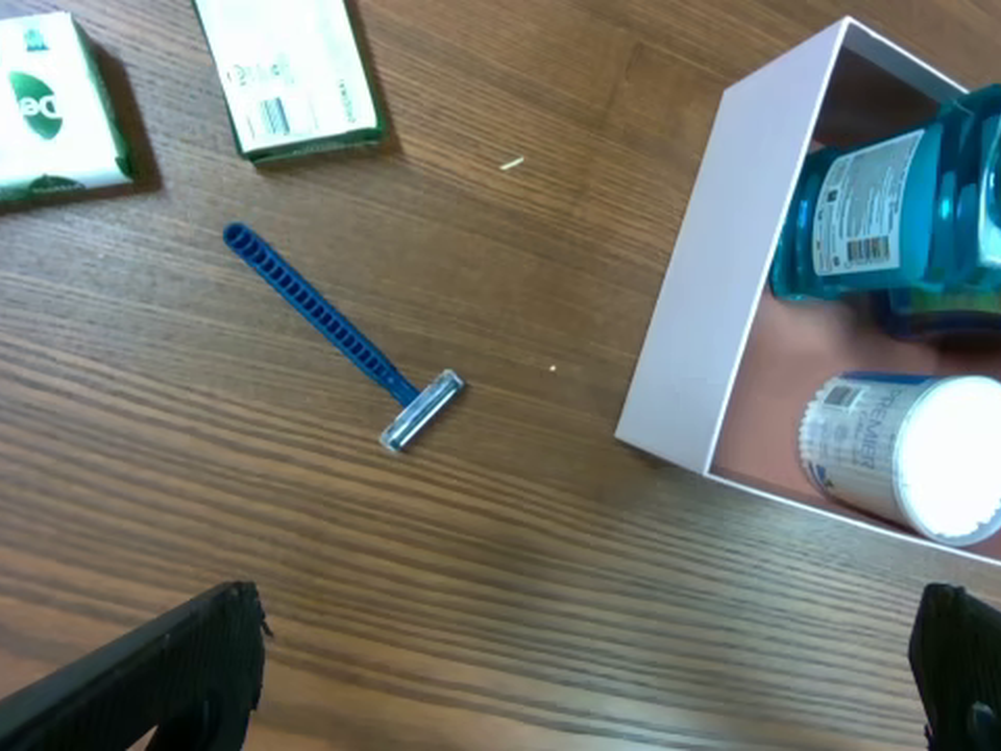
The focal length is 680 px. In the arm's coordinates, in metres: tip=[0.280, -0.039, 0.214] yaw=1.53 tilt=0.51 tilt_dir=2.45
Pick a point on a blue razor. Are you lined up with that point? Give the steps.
Blue razor: pixel (420, 403)
Going straight down, the gripper lands at: (429, 425)
Offset right in the image ~ -0.004 m
Offset up in the image ~ 0.010 m
Image right, in the arm's axes = (cos(yaw), sin(yaw)) = (cos(1.53), sin(1.53)) = (0.041, 0.999)
Image up, in the arm's axes = (-sin(yaw), cos(yaw)) = (-0.999, 0.041)
Move = offset right * image right + offset up * image up = -0.004 * (0.041, 0.999) + 0.010 * (-0.999, 0.041) = (-0.010, -0.004) m
Target = tip + move = (0.280, -0.039) + (-0.010, -0.004) = (0.270, -0.043) m
Distance to move = sqrt((-0.010)**2 + (-0.004)**2) = 0.011 m
Lined up (within 0.02 m)? 0.011 < 0.02, so yes
